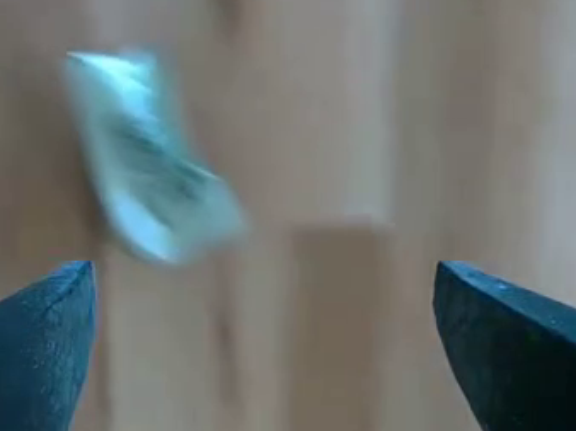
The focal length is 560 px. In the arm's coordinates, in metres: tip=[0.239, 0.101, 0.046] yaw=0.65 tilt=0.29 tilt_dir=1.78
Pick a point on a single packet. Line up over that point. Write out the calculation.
Single packet: pixel (147, 181)
Going straight down, the gripper lands at: (232, 230)
Gap right in the picture ≈ -0.025 m
Gap up in the picture ≈ 0.015 m
Picture right, in the arm's axes = (cos(yaw), sin(yaw)) = (cos(0.65), sin(0.65)) = (0.796, 0.605)
Picture up, in the arm's axes = (-sin(yaw), cos(yaw)) = (-0.605, 0.796)
Move = gap right × picture right + gap up × picture up = -0.025 × (0.796, 0.605) + 0.015 × (-0.605, 0.796) = (-0.029, -0.003) m
Target = tip + move = (0.239, 0.101) + (-0.029, -0.003) = (0.210, 0.098) m
Distance to move = √((-0.029)² + (-0.003)²) = 0.029 m
Lined up already (within 0.02 m)? 0.029 ≥ 0.02, so no
